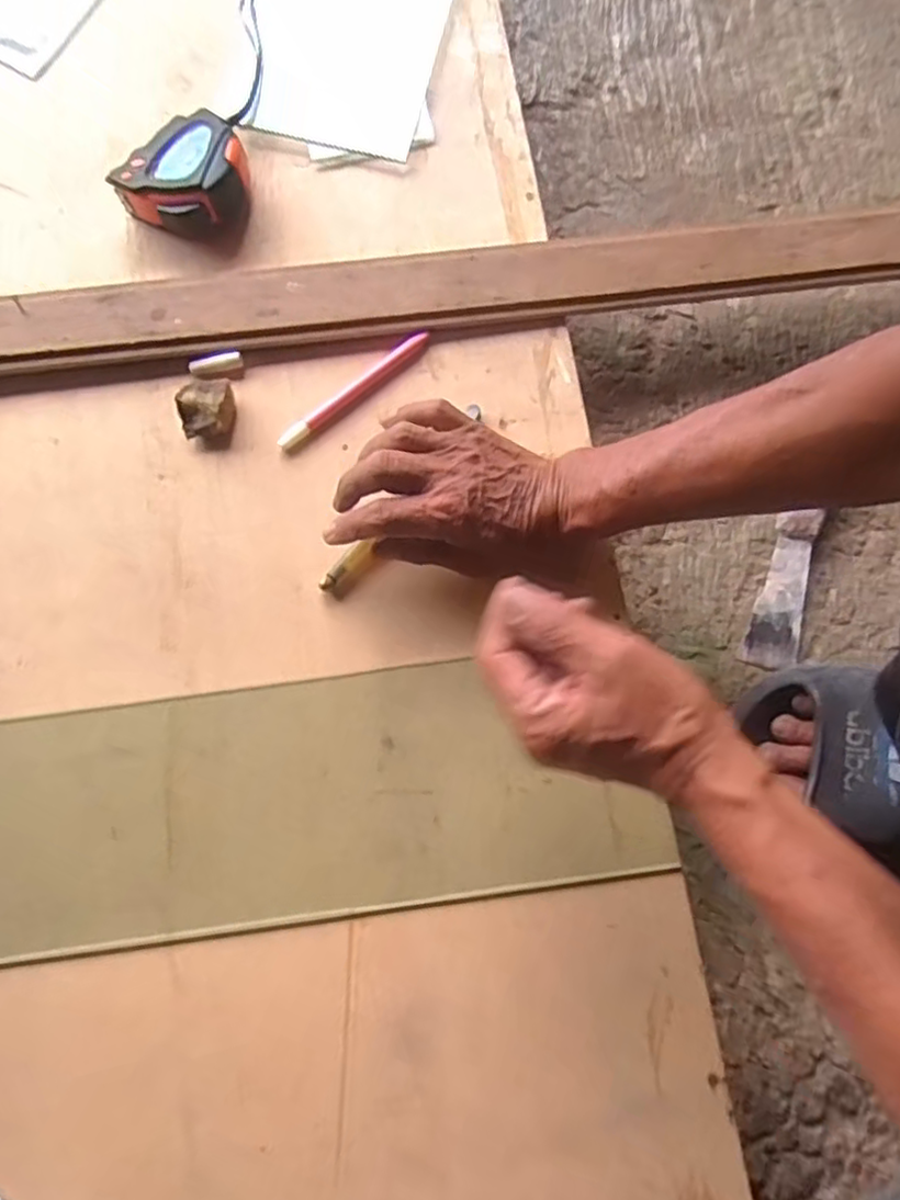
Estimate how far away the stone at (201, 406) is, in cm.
50.5
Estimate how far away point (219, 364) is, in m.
0.51
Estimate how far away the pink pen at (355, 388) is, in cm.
50.7
